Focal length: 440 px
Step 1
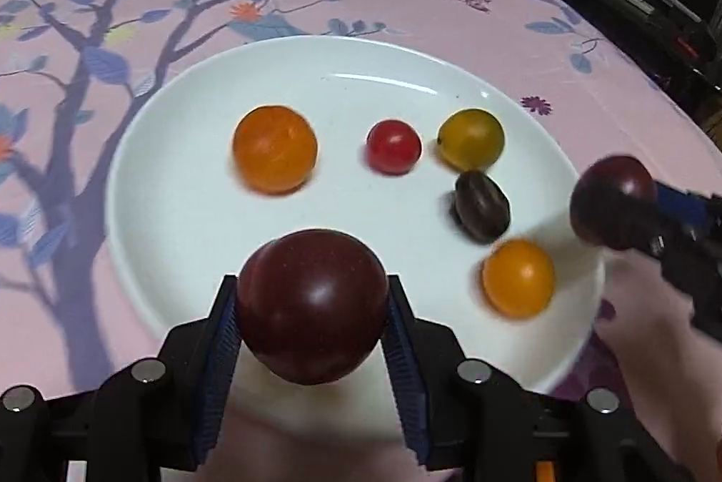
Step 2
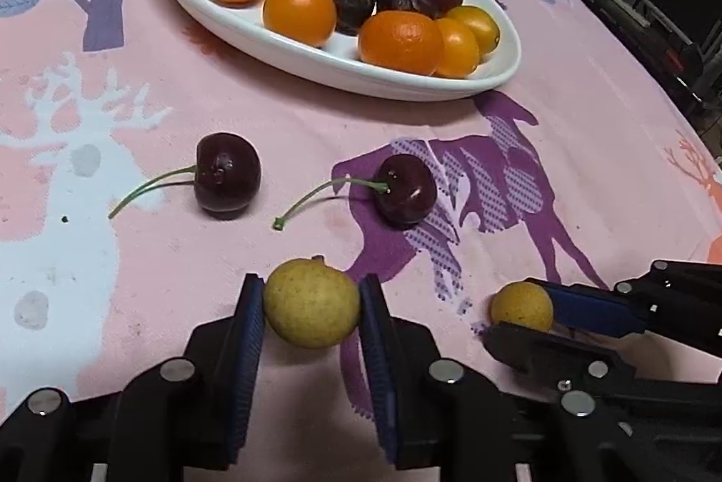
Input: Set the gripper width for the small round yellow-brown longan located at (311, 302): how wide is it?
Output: Roughly 25 millimeters
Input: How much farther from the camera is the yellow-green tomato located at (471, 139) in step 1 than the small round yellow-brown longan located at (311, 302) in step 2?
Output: 130 millimeters
